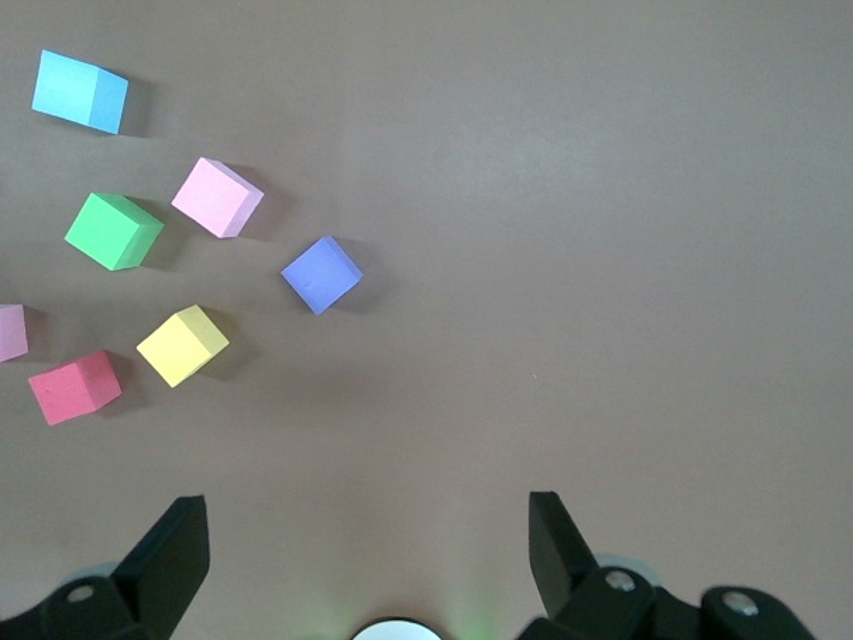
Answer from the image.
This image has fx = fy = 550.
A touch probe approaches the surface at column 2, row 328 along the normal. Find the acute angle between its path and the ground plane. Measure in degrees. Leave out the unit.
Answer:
9
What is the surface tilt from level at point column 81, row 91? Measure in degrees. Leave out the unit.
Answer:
3
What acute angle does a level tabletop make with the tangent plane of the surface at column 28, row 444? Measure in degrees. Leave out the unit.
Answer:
0
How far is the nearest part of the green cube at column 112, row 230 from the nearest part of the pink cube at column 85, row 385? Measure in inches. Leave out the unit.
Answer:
4
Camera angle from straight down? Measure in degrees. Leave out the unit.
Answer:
11
